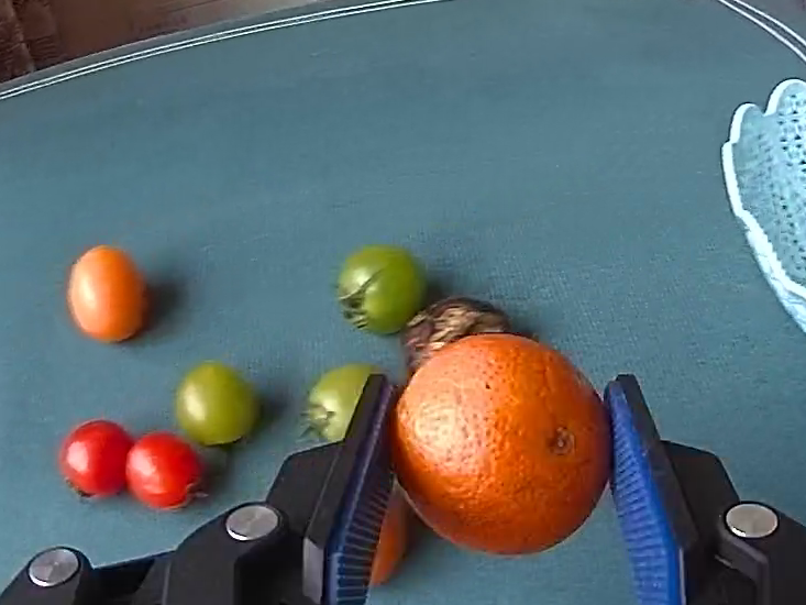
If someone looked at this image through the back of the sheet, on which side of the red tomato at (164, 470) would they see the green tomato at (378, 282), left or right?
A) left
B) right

A)

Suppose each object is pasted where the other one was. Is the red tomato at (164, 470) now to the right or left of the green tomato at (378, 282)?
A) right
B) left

A)

